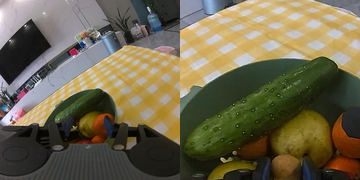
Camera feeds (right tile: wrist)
[request] Camera-wise, the small round brown fruit at (x=285, y=170) or the yellow checked tablecloth at (x=259, y=35), which is closer?
[reply] the small round brown fruit
[request] camera to the point at (x=282, y=32) longer than camera to the point at (x=338, y=1)? Write 1 for yes and 0 for no.
[reply] 0
[request] distance the small round brown fruit at (x=285, y=170) and the yellow checked tablecloth at (x=259, y=35)
[reply] ~338 mm
[request] The point at (x=235, y=60) to the point at (x=282, y=32), how far?
[reply] ~127 mm
[request] Along the viewing direction, how far away is the point at (x=235, y=60)?
[reply] ~368 mm
[request] Checking: how far is the point at (x=326, y=101) from my camera right now?
[reply] ~223 mm
[request] Which object has the greater depth, the point at (x=182, y=30) or the point at (x=191, y=148)?
[reply] the point at (x=182, y=30)
[request] Along the viewing direction, how far away is the point at (x=235, y=162)?
[reply] ~170 mm
